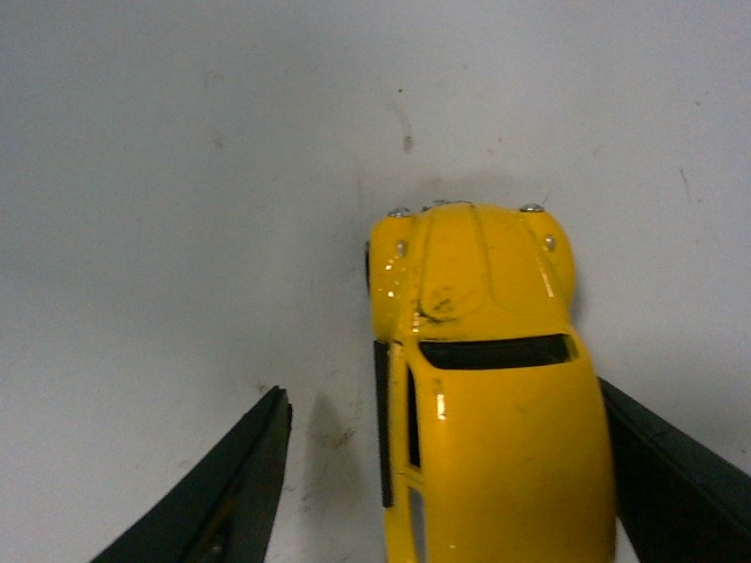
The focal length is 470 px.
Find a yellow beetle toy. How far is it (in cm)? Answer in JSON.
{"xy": [493, 388], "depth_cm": 8.3}
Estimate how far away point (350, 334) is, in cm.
12.2
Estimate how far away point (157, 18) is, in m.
0.138
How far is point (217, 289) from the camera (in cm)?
12.2
